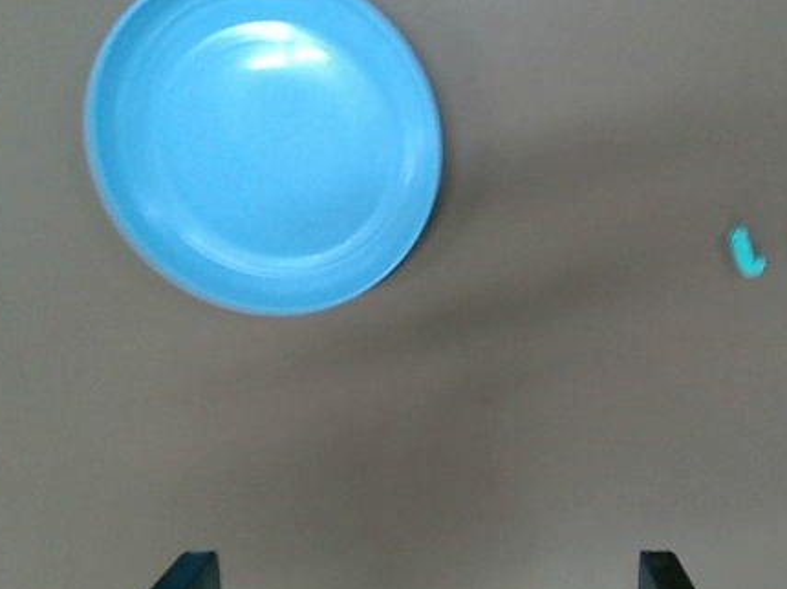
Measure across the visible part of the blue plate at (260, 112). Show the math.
Actual size ~ 19.6 cm
Edge pixels: (86, 137), (440, 137)
Size in pixels = 440 - 86 = 354 px
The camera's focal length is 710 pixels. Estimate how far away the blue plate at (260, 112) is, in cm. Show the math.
Depth = focal length * actual size / size in pixels = 710 * 19.6 / 354 = 39.3 cm
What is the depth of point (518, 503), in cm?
50.8
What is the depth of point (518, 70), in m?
0.411
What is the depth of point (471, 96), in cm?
41.5
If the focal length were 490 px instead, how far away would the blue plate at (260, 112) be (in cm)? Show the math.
Depth = focal length * actual size / size in pixels = 490 * 19.6 / 354 = 27.1 cm
